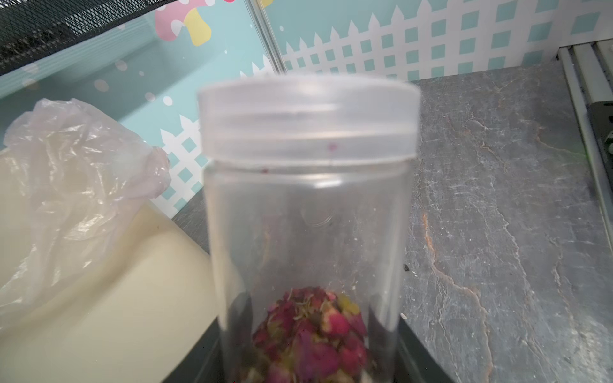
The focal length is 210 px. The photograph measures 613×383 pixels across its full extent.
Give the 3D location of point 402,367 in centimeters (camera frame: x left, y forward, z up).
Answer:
(-2.7, 6.3, -5.0)

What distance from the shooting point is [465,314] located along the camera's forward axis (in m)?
0.212

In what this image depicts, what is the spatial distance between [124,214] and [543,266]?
14.35 inches

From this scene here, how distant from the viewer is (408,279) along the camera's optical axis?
0.823ft

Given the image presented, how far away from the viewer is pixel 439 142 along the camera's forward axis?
0.381 m

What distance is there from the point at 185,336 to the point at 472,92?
24.01 inches

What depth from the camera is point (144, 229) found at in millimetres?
176

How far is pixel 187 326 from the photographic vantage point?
0.716 feet

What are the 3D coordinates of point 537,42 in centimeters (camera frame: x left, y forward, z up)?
(-47.1, 44.1, 27.7)

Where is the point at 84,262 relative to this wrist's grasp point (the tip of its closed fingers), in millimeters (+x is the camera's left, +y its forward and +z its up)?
(132, 30, 8)

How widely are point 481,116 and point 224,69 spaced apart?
2.189 feet

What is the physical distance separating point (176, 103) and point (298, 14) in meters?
0.431

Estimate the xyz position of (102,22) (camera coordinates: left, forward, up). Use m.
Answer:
(0.311, 0.319, 0.228)

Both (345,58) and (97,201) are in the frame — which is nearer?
(97,201)

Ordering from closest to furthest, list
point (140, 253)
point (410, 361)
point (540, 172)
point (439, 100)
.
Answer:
point (410, 361) < point (140, 253) < point (540, 172) < point (439, 100)

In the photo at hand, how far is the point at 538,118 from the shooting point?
0.339m

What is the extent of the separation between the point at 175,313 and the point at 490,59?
733mm

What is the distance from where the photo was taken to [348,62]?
26.36 inches

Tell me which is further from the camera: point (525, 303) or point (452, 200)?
point (452, 200)

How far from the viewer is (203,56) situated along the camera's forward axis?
601 mm

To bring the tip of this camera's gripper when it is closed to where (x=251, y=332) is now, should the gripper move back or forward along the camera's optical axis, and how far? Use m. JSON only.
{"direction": "back", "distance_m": 0.030}

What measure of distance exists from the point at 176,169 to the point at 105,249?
50.8cm

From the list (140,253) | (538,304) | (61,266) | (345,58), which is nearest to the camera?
(61,266)

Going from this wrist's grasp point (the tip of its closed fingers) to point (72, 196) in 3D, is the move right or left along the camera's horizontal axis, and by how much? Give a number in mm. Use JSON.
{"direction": "left", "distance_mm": 133}

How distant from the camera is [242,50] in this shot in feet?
2.270

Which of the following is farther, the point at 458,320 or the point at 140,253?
the point at 458,320

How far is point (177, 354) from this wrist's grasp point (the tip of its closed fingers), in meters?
0.211
